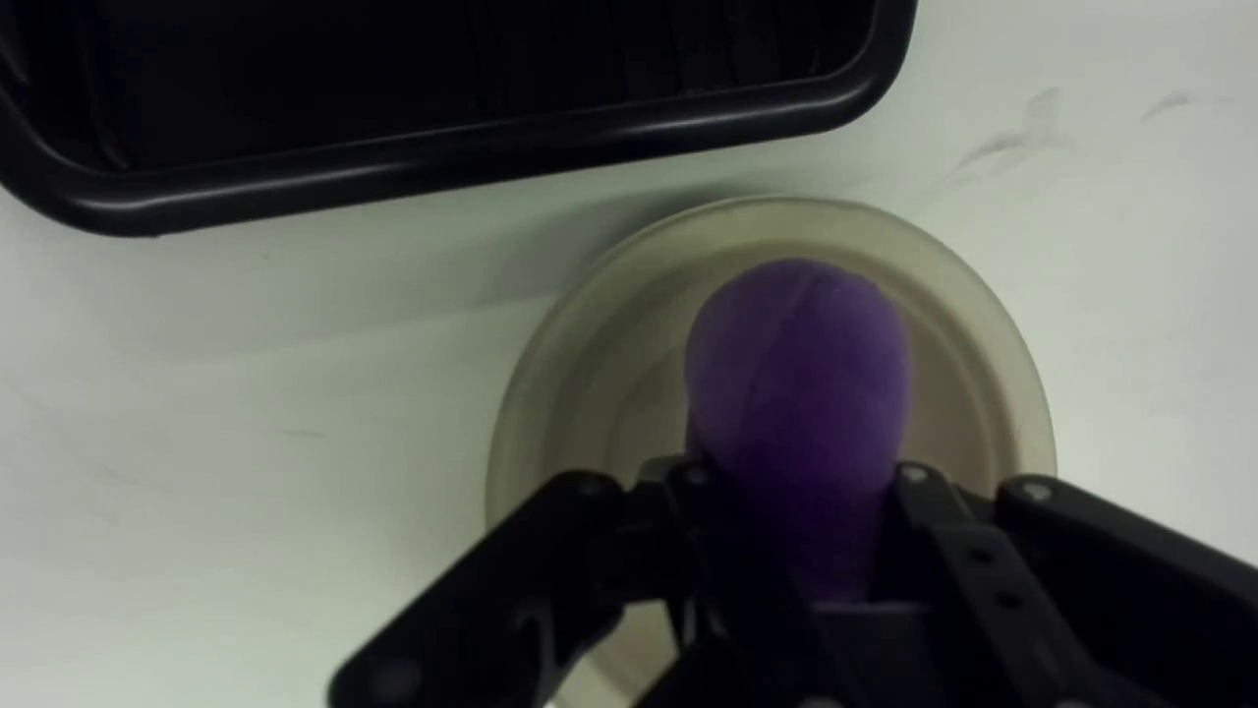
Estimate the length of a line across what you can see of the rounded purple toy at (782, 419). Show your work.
Real size: about 4.0 cm
Endpoints: (687, 395), (898, 449)
Size in the image = sqrt((898 - 687)^2 + (449 - 395)^2) = 218 px
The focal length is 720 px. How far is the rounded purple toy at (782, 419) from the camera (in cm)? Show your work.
Distance = focal length * real size / size in the image = 720 * 4.0 / 218 = 13.2 cm
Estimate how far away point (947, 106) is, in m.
0.24
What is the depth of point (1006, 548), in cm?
10.0
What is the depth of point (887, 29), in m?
0.20
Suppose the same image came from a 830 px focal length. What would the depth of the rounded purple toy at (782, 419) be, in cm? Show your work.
Distance = focal length * real size / size in the image = 830 * 4.0 / 218 = 15.2 cm
